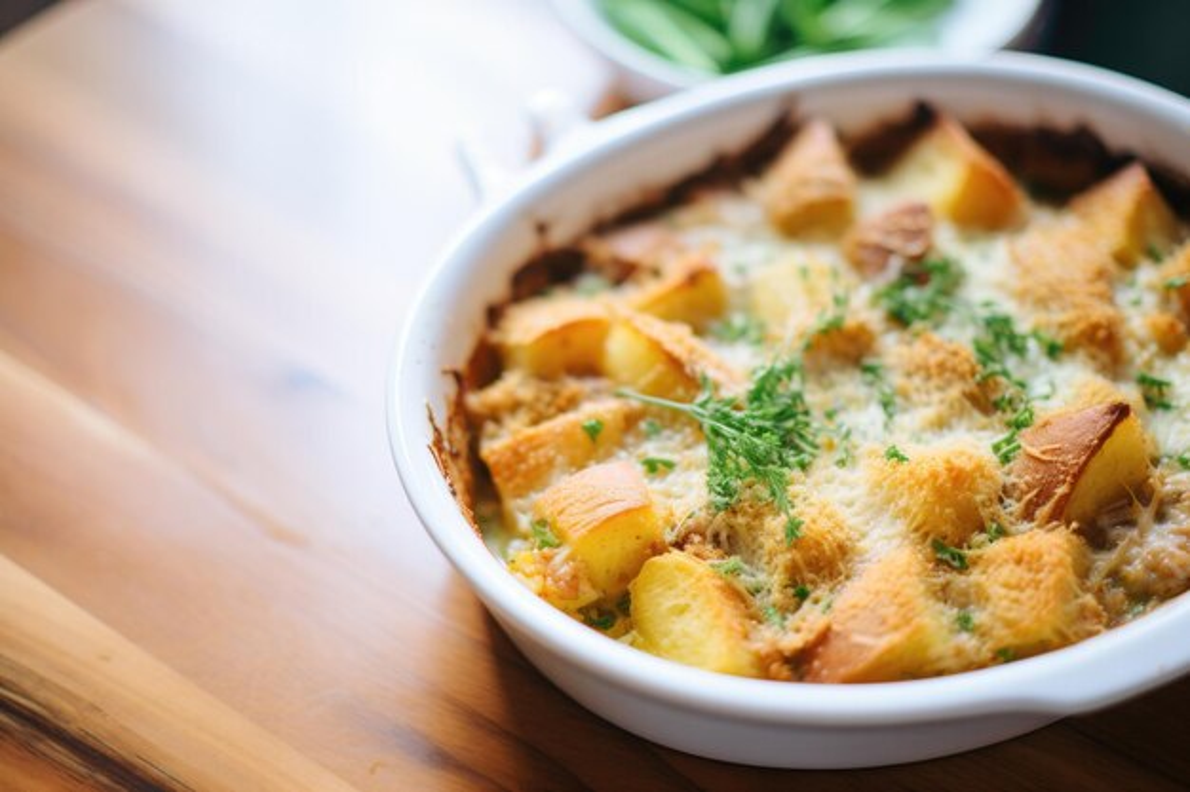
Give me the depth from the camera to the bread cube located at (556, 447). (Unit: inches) 18.8 in
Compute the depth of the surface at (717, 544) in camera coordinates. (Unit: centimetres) 45.6 cm
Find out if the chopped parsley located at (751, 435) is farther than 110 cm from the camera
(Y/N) N
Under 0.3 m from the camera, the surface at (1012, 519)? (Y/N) N
